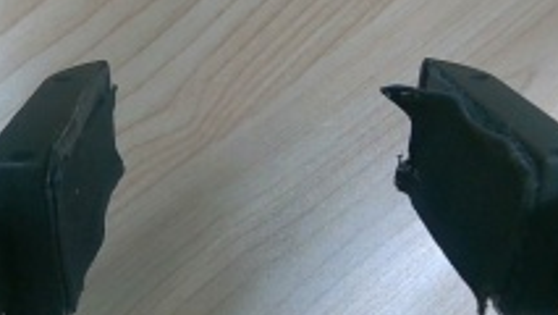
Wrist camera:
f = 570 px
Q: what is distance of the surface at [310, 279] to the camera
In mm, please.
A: 173 mm.
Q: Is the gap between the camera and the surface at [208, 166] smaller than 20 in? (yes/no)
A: Yes.
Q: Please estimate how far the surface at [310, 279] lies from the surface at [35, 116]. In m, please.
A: 0.108 m.
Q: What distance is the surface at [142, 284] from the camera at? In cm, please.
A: 16.3 cm.
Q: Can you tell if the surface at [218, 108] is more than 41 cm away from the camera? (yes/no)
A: No.
